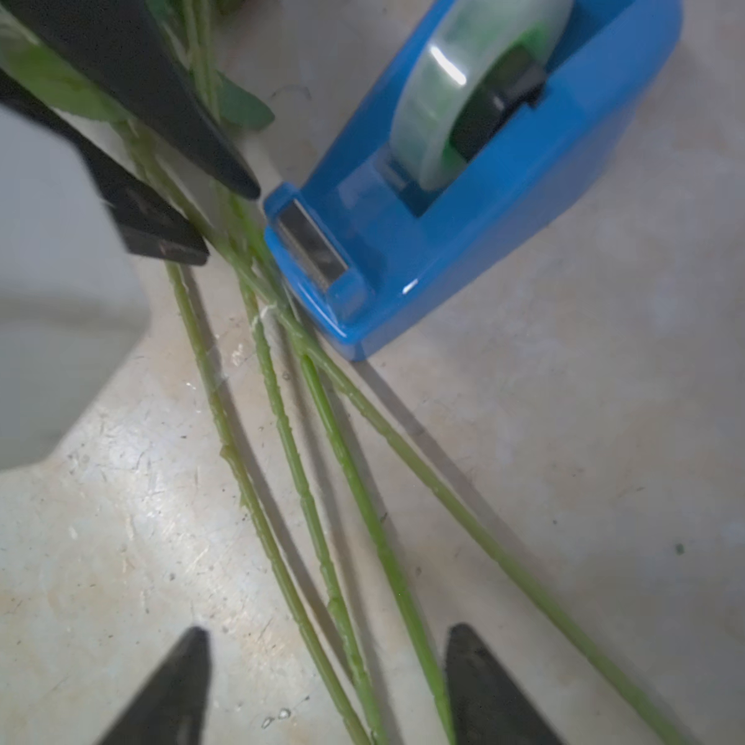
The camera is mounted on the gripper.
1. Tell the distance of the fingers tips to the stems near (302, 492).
roughly 5.8 cm
